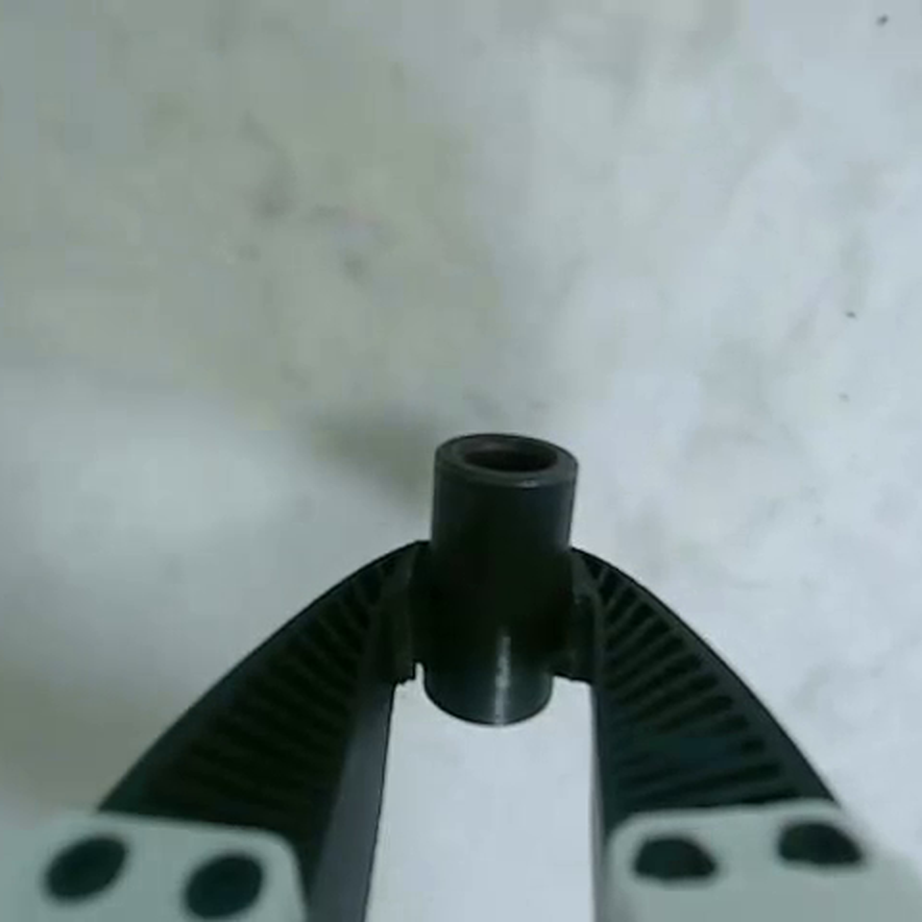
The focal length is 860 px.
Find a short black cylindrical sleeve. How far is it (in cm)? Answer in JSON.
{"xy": [504, 504], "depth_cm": 11.2}
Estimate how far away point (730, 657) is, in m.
0.151
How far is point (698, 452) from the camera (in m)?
0.138
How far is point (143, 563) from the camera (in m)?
0.145
